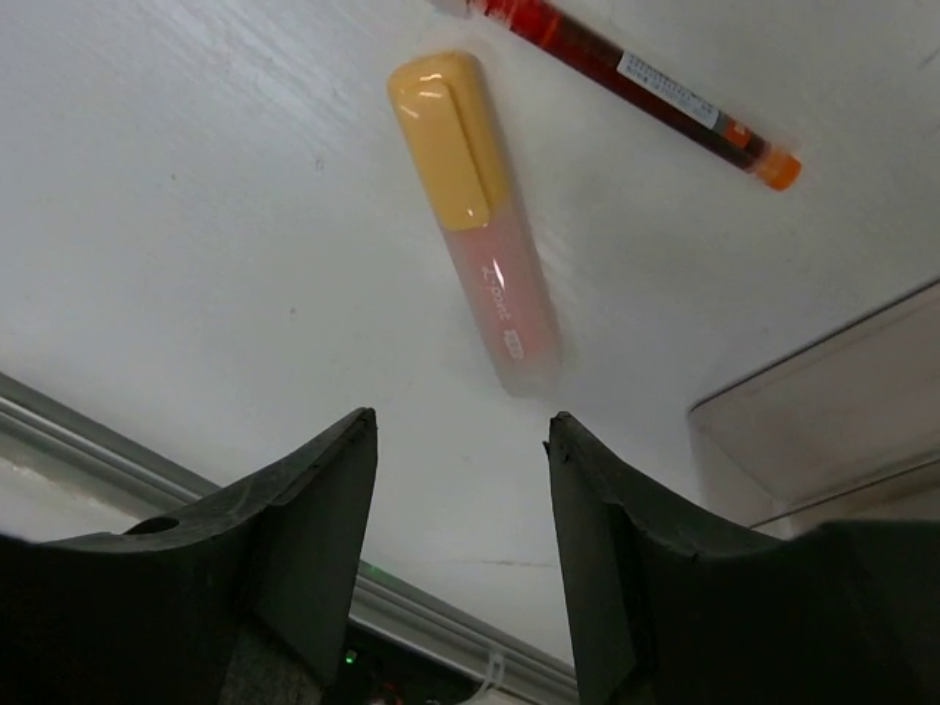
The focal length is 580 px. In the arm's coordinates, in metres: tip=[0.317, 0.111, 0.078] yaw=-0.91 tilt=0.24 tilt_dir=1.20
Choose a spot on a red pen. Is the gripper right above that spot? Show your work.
Red pen: at (633, 82)
Spot straight below the gripper: (486, 307)
Gap right in the image: about 0.037 m
Gap up in the image: about 0.070 m
Image right, in the arm's axes = (cos(yaw), sin(yaw)) = (cos(-0.91), sin(-0.91)) = (0.614, -0.790)
Image up, in the arm's axes = (-sin(yaw), cos(yaw)) = (0.790, 0.614)
Move = gap right * image right + gap up * image up = 0.037 * (0.614, -0.790) + 0.070 * (0.790, 0.614) = (0.078, 0.014) m
Goal = tip + move = (0.317, 0.111) + (0.078, 0.014) = (0.395, 0.125) m
Distance to move = sqrt(0.078^2 + 0.014^2) = 0.079 m
Lined up (within 0.02 m)? 0.079 >= 0.02, so no
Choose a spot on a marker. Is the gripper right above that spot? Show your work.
Marker: at (473, 221)
Spot straight below the gripper: (486, 307)
Gap right in the image: about -0.003 m
Gap up in the image: about 0.033 m
Image right, in the arm's axes = (cos(yaw), sin(yaw)) = (cos(-0.91), sin(-0.91)) = (0.614, -0.790)
Image up, in the arm's axes = (-sin(yaw), cos(yaw)) = (0.790, 0.614)
Move = gap right * image right + gap up * image up = -0.003 * (0.614, -0.790) + 0.033 * (0.790, 0.614) = (0.024, 0.023) m
Goal = tip + move = (0.317, 0.111) + (0.024, 0.023) = (0.341, 0.134) m
Distance to move = sqrt(0.024^2 + 0.023^2) = 0.033 m
Lined up (within 0.02 m)? 0.033 >= 0.02, so no
